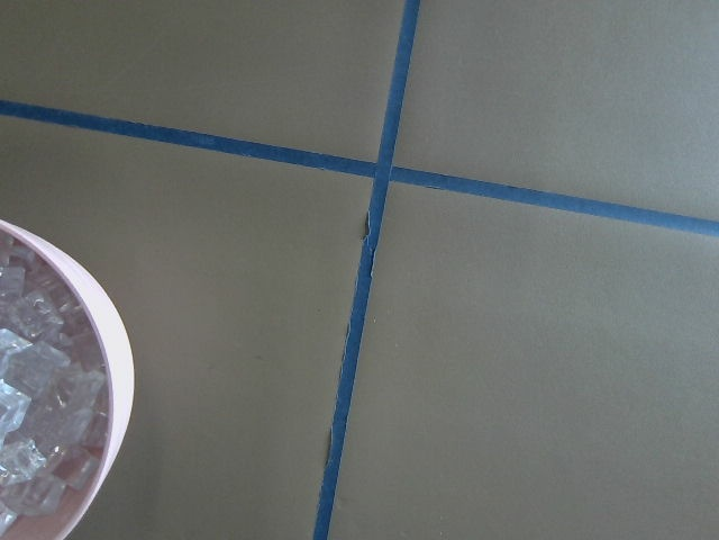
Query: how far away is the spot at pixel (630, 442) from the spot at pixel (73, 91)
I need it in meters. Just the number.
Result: 0.453
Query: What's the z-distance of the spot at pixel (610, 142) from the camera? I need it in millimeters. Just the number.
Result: 355
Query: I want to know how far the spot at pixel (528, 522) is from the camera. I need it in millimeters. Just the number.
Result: 364
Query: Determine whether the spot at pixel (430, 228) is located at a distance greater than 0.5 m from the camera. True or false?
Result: False.
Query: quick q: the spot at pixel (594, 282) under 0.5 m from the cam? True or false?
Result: True.
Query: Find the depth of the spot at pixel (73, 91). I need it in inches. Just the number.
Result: 13.8
